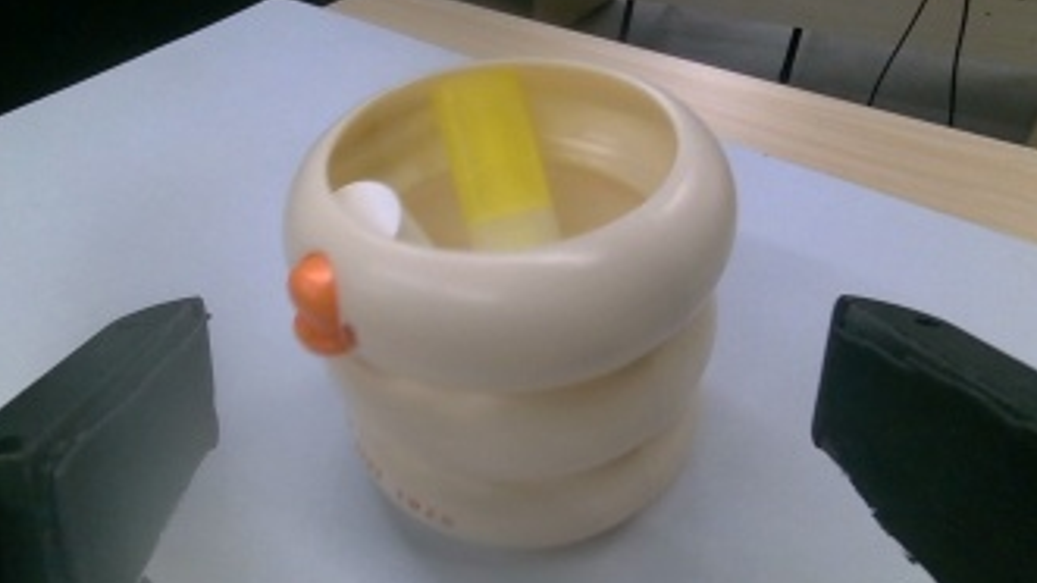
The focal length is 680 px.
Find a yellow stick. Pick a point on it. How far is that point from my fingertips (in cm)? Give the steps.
Where the fingertips would meet: at (506, 320), depth: about 11.2 cm
Yellow stick: at (496, 161), depth: about 18.2 cm
Forward = object depth - fingertip depth = 18.2 - 11.2 = 7.0 cm
Right of the fingertips: about 0.3 cm
Down from the fingertips: about -3.8 cm
Distance = sqrt(forward^2 + right^2 + down^2) = sqrt(7.0^2 + 0.3^2 + (-3.8)^2) = 8.0 cm
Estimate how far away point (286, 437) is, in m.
0.219
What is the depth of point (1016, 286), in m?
0.228
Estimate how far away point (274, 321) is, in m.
0.259
